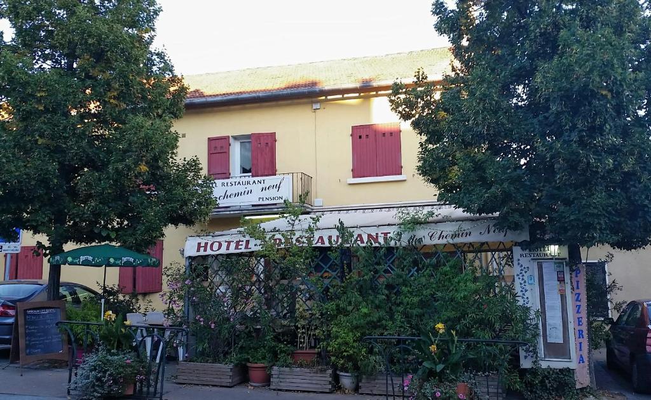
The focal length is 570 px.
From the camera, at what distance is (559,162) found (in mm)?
7277

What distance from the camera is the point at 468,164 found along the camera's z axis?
26.1 ft

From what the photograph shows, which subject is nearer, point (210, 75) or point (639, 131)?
point (639, 131)

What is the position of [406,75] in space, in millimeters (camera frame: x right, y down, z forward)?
(2168, -3325, 15242)

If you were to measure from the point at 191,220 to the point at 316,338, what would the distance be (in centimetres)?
385

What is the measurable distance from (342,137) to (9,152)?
8310 millimetres

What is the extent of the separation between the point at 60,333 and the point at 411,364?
5943 mm

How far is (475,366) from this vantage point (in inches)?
299

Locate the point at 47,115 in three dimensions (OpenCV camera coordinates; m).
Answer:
(-4.73, -1.45, 9.71)

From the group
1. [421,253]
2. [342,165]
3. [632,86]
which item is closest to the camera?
[632,86]

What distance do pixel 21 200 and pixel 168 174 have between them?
8.31 feet

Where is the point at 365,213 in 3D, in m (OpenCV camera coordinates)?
(0.73, 0.25, 10.45)

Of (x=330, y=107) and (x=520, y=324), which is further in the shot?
(x=330, y=107)

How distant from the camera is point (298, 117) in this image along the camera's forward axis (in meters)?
15.7

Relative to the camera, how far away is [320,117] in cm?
1560

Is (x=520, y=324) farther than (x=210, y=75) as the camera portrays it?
No

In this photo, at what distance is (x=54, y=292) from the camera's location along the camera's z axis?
10.7 meters

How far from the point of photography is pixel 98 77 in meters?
10.2

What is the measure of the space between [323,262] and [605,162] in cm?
464

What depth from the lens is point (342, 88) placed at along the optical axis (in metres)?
15.0

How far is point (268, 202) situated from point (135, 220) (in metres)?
4.57

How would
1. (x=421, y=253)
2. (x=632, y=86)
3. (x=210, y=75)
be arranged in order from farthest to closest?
(x=210, y=75) > (x=421, y=253) > (x=632, y=86)

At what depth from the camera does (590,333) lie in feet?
27.7
